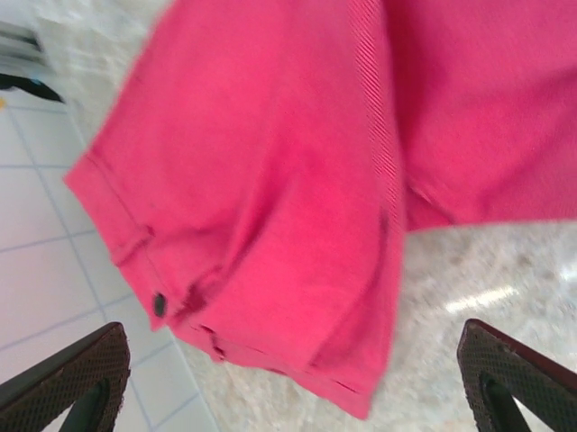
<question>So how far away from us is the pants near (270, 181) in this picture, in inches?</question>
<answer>9.5 in.</answer>
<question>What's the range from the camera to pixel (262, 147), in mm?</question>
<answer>246 mm.</answer>
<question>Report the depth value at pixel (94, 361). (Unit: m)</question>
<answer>0.080 m.</answer>
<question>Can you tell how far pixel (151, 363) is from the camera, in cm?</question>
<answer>38.5 cm.</answer>
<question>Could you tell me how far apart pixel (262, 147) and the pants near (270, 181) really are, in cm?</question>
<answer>2.6 cm.</answer>
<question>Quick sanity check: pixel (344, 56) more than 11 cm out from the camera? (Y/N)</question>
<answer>Y.</answer>
